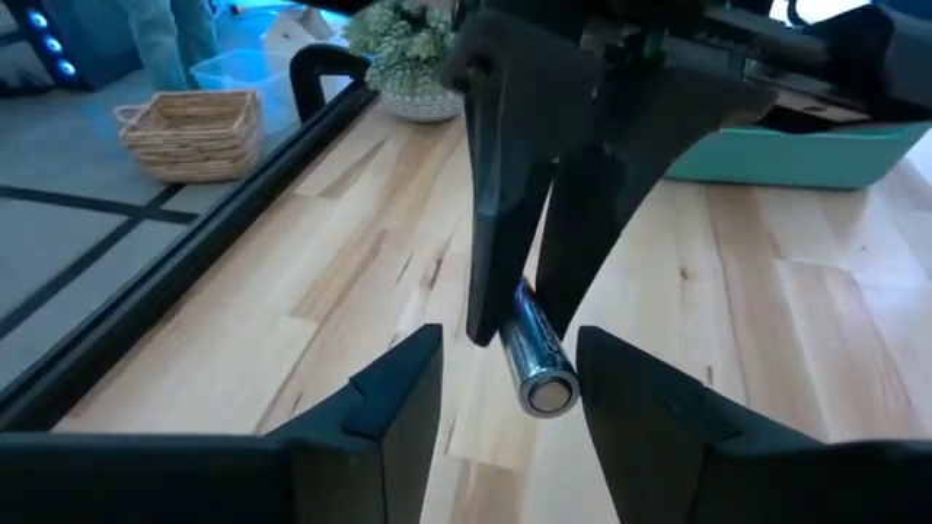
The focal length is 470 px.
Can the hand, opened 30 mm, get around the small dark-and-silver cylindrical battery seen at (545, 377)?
yes
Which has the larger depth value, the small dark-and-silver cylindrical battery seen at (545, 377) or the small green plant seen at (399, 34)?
the small green plant
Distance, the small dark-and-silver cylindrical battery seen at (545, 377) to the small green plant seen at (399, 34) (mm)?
346 mm
